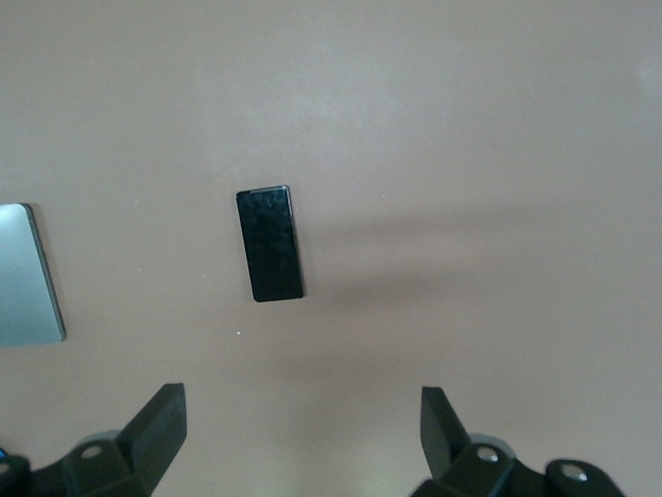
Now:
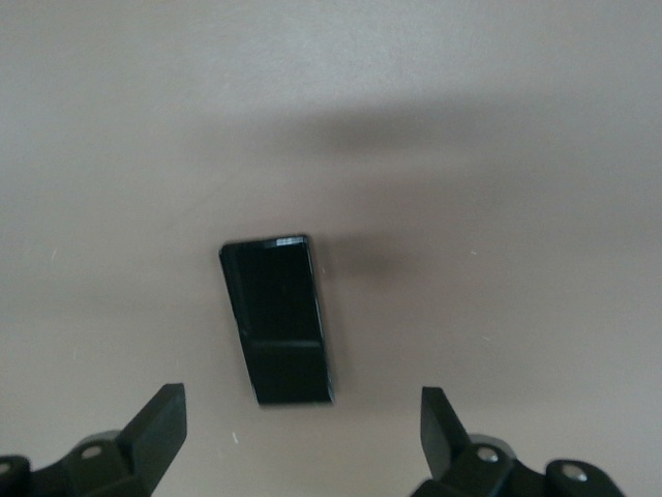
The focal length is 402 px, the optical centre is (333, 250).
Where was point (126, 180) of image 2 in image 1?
[187, 153]
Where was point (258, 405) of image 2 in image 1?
[254, 301]
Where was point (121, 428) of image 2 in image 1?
[162, 324]
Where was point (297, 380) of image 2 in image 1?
[280, 283]
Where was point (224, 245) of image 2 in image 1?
[240, 192]
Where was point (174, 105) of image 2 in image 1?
[218, 111]
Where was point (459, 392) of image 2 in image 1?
[383, 294]
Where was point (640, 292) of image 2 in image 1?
[484, 222]
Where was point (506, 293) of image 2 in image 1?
[405, 223]
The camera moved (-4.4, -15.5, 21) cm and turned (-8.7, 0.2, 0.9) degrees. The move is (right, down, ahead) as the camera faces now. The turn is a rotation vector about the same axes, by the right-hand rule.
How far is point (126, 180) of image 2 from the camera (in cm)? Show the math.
Match in image 1: (187, 153)
Lens distortion: small
Corrected for the turn = (187, 153) rotated by (8.7, -0.2, -0.9) degrees = (176, 88)
Disparity in y = 88 - 180 = -92 px
Pixels from centre = 88 - 250 = -162 px
Depth = (focal length * move down - pixels from centre * move ahead) / disparity = (402 * (-15.5) - (-162) * 21) / (-92) = (-6231 - (-3402)) / (-92) = -2829 / (-92) = 30.8 cm
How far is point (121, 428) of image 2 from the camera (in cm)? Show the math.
Match in image 1: (162, 324)
Lens distortion: small
Corrected for the turn = (162, 324) rotated by (8.7, -0.2, -0.9) degrees = (164, 265)
Disparity in y = 265 - 428 = -163 px
Pixels from centre = 265 - 250 = 15 px
Depth = (focal length * move down - pixels from centre * move ahead) / disparity = (402 * (-15.5) - 15 * 21) / (-163) = (-6231 - 315) / (-163) = -6546 / (-163) = 40.2 cm
